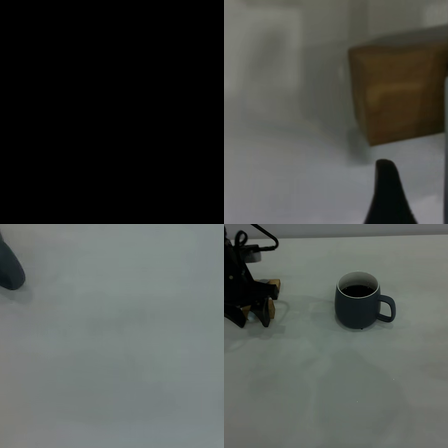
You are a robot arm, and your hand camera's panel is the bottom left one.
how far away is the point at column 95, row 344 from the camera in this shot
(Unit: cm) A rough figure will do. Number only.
55
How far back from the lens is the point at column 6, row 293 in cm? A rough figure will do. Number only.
59
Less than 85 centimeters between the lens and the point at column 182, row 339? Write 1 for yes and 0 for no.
1
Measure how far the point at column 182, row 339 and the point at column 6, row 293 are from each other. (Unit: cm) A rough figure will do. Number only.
18
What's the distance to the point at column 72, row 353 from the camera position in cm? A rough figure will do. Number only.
55
